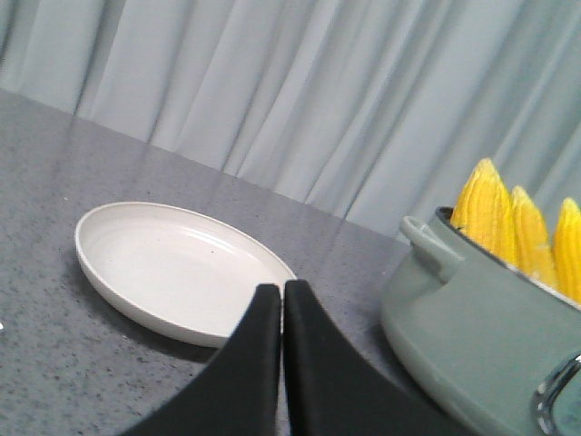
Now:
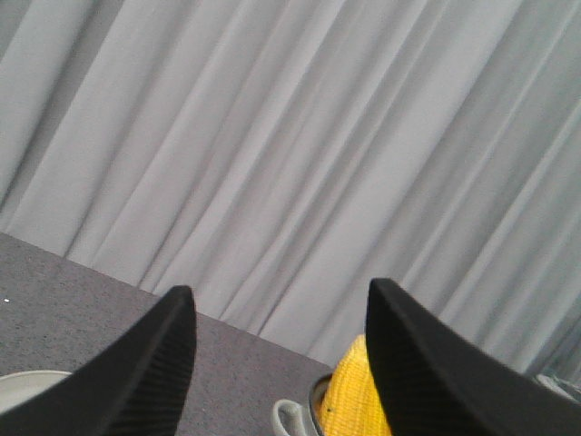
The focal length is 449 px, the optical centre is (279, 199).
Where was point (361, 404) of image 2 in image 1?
[496, 220]
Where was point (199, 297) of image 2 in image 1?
[282, 181]
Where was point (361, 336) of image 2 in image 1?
[485, 159]
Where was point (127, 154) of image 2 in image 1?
[199, 29]
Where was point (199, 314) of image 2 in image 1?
[284, 197]
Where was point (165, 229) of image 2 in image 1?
[244, 108]
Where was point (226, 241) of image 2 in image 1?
[306, 119]
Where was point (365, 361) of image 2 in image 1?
[494, 179]
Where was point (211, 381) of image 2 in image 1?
[310, 243]
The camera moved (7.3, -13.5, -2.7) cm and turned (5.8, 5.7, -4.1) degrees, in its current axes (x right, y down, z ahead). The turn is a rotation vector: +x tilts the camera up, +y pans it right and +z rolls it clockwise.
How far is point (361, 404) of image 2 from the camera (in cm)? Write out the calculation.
Match in image 1: (496, 220)
Lens distortion: small
With the camera's turn undone = (496, 220) rotated by (-5.8, -5.7, 4.1) degrees = (442, 278)
Parallax in y = 278 - 404 = -126 px
Pixels from centre = 278 - 199 = 79 px
Depth = (focal length * move down - pixels from centre * move ahead) / parallax = (449 * (-13.5) - 79 * (-2.7)) / (-126) = (-6061.5 - (-213.3)) / (-126) = -5848.2 / (-126) = 46.4 cm
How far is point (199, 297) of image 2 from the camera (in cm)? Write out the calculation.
Match in image 1: (282, 181)
Lens distortion: small
With the camera's turn undone = (282, 181) rotated by (-5.8, -5.7, 4.1) degrees = (237, 225)
Parallax in y = 225 - 297 = -72 px
Pixels from centre = 225 - 199 = 26 px
Depth = (focal length * move down - pixels from centre * move ahead) / parallax = (449 * (-13.5) - 26 * (-2.7)) / (-72) = (-6061.5 - (-70.2)) / (-72) = -5991.3 / (-72) = 83.2 cm
